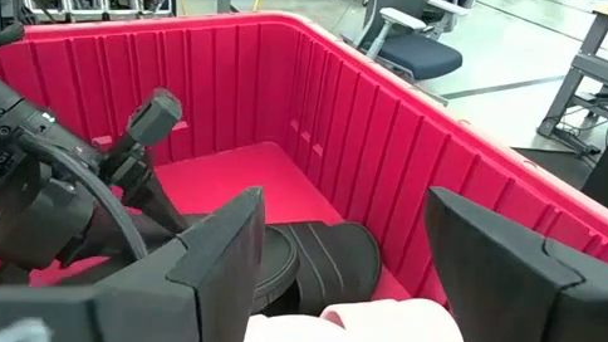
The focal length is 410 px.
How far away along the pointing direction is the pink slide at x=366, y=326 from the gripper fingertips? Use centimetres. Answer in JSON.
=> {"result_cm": 17.2}
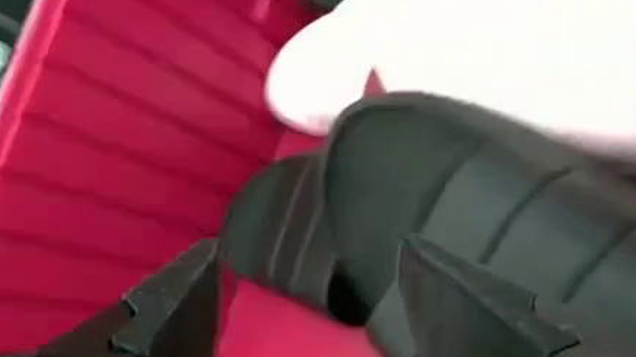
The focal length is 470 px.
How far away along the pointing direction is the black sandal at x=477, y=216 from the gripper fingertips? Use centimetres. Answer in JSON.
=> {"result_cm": 4.8}
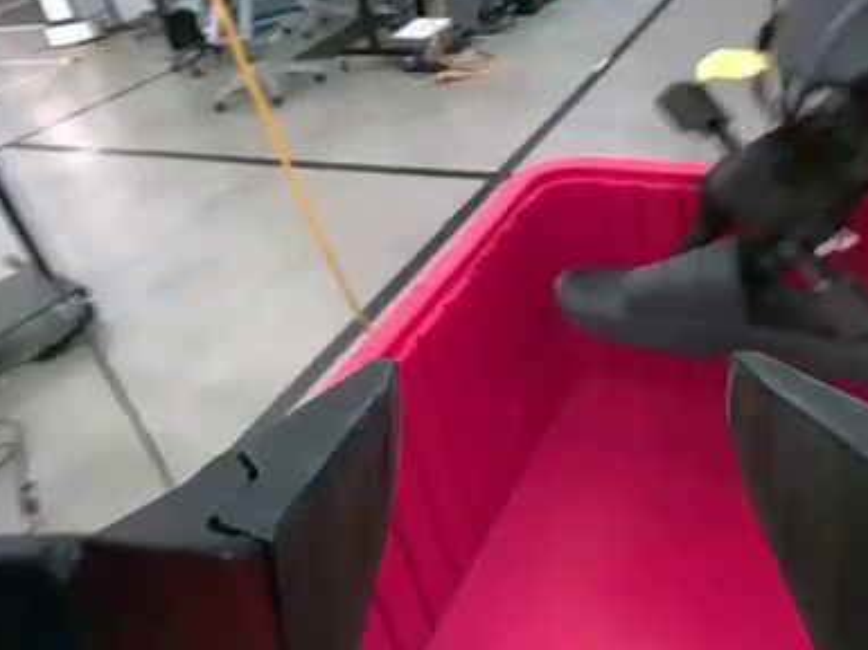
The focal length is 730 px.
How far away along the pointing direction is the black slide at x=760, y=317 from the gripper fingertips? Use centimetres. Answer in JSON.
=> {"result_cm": 27.7}
